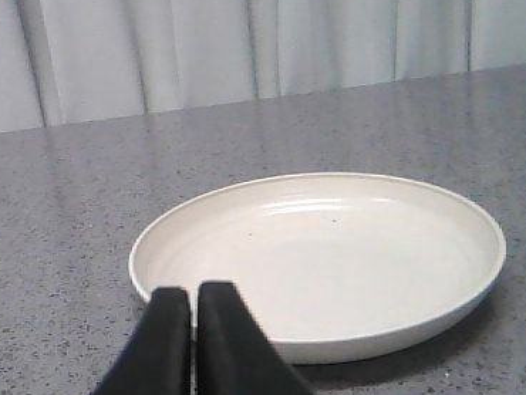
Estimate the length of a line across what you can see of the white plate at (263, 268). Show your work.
Physical size ≈ 18.6 cm
Endpoints: (130, 268), (499, 268)
Apparent size = 499 - 130 = 369 px
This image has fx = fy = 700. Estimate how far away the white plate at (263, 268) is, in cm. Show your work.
Distance = focal length * physical size / apparent size = 700 * 18.6 / 369 = 35.3 cm
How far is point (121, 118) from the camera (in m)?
0.814
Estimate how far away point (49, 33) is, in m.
0.777
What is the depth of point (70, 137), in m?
0.760
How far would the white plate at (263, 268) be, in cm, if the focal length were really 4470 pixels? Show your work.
Distance = focal length * physical size / apparent size = 4470 * 18.6 / 369 = 225.3 cm
